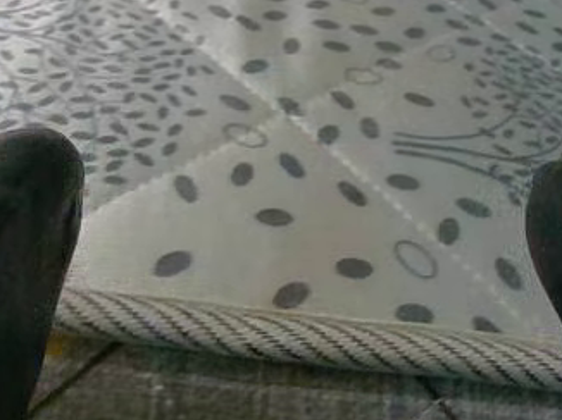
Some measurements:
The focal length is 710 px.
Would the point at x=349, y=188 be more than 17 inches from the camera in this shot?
no
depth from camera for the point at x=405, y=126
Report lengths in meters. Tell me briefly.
Looking through the camera, the point at x=405, y=126 is about 0.205 meters away.
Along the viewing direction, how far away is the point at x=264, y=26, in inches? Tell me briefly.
The distance between the lens and the point at x=264, y=26 is 8.9 inches.
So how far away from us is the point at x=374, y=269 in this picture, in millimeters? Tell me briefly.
The point at x=374, y=269 sits 168 millimeters from the camera.
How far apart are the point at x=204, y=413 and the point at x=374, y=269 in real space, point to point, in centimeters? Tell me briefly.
From the point at x=204, y=413 to the point at x=374, y=269 it is 5.1 centimeters.
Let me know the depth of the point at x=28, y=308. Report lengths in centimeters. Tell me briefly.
Seen from the camera, the point at x=28, y=308 lies at a depth of 8.2 centimeters.
